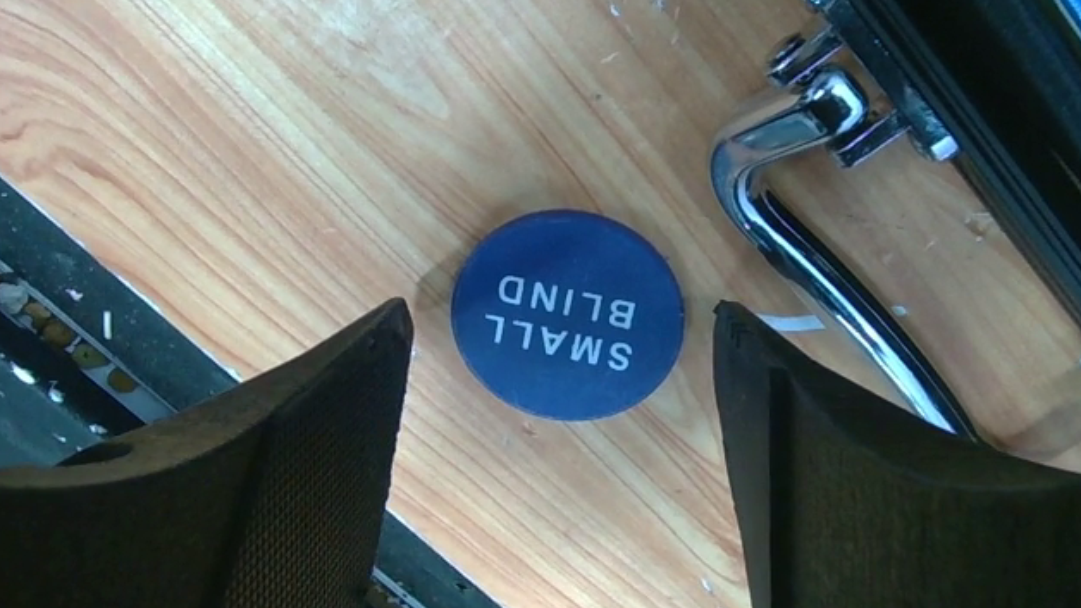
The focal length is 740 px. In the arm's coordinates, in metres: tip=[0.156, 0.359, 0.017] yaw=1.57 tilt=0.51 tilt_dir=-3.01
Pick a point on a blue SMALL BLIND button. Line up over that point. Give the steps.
Blue SMALL BLIND button: at (567, 295)
Going straight down, the gripper lands at: (564, 320)
Error right in the image ≈ 0.001 m
Error up in the image ≈ 0.006 m
Image right, in the arm's axes = (cos(yaw), sin(yaw)) = (cos(1.57), sin(1.57)) = (0.001, 1.000)
Image up, in the arm's axes = (-sin(yaw), cos(yaw)) = (-1.000, 0.001)
Move = error right × image right + error up × image up = 0.001 × (0.001, 1.000) + 0.006 × (-1.000, 0.001) = (-0.006, 0.001) m
Target = tip + move = (0.156, 0.359) + (-0.006, 0.001) = (0.150, 0.360) m
Distance to move = √((-0.006)² + 0.001²) = 0.006 m
Already lined up (within 0.02 m)? 0.006 < 0.02, so yes
